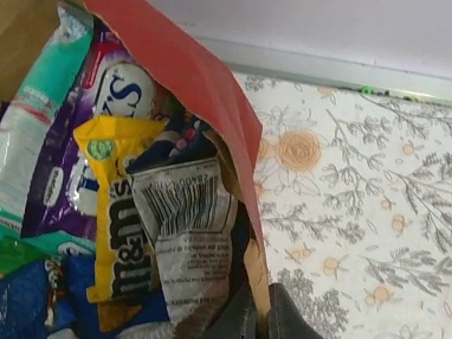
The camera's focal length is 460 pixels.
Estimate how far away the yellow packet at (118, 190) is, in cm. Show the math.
True size ≈ 10.7 cm
Edge pixels: (118, 117), (118, 298)
Apparent size = 298 − 117 = 181 px
Distance from the camera = focal length × true size ÷ apparent size = 460 × 10.7 ÷ 181 = 27.2 cm
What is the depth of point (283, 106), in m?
0.415
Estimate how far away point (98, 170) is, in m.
0.261
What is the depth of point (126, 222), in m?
0.269
